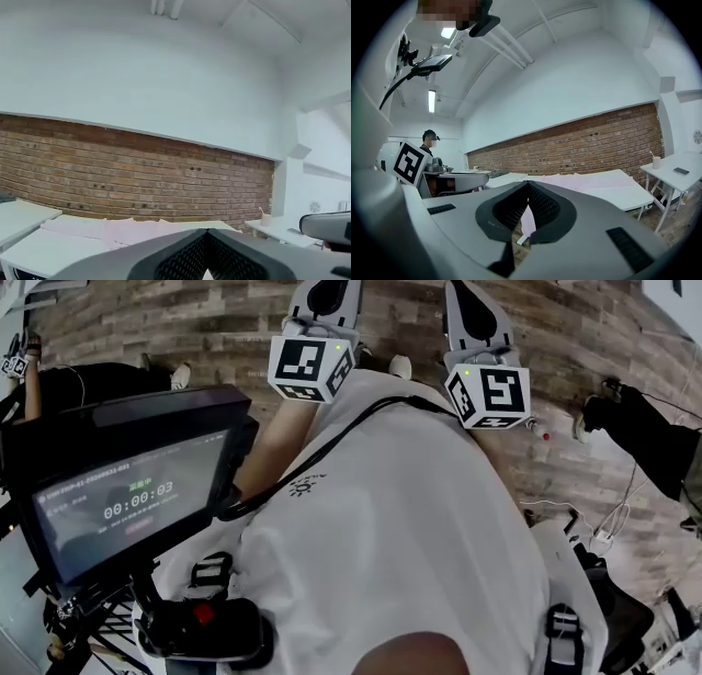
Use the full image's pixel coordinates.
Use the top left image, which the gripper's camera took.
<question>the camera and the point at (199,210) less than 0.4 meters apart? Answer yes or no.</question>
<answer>No</answer>
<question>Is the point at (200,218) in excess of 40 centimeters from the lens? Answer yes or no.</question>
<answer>Yes</answer>
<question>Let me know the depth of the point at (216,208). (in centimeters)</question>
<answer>82.6 centimeters</answer>
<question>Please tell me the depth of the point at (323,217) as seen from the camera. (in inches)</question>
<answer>3.1 inches</answer>
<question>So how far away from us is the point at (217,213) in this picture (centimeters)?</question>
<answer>82.3 centimeters</answer>
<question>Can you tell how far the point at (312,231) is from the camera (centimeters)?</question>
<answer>8.4 centimeters</answer>
